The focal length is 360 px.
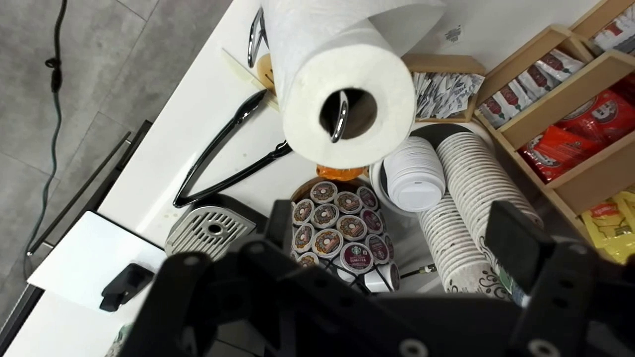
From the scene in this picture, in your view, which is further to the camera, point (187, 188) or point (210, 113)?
point (187, 188)

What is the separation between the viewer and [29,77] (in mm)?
1421

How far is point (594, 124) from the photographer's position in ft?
1.480

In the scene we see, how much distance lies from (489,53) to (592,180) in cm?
28.7

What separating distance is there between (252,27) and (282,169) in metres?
0.264

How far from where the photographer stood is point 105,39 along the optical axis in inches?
53.36

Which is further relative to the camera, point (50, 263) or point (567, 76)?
point (50, 263)

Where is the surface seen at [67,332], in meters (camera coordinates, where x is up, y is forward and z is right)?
(-0.406, 0.964, -0.668)

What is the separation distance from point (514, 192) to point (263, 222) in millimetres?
457

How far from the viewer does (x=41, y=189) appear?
173.1 centimetres

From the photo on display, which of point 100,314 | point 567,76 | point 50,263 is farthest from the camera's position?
point 100,314

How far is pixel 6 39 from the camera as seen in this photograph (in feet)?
4.397

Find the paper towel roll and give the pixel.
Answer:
[343, 69]

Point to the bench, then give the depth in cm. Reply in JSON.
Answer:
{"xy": [198, 119], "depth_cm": 62.3}

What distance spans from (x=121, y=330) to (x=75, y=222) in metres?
0.363

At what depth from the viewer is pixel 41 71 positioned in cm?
141.0

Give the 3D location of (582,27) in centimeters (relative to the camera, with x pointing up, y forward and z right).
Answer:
(22.5, 53.6, 38.6)

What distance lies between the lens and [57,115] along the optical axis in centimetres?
151.8

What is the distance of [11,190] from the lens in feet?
5.654
